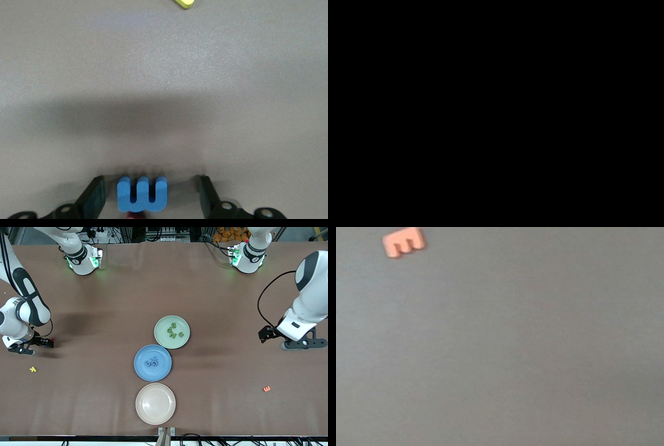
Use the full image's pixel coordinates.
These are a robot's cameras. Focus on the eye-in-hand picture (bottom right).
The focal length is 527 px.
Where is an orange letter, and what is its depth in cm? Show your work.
Location: (404, 242)
Edges: (385, 248), (422, 236)
Span in the image = sqrt((422 - 385)^2 + (248 - 236)^2) = 39 px
Real span: about 3.6 cm
Distance from the camera = focal length * real span / span in the image = 527 * 3.6 / 39 = 48.6 cm
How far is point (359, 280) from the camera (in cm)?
48.2
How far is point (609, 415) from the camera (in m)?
0.476
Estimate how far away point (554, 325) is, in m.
0.475
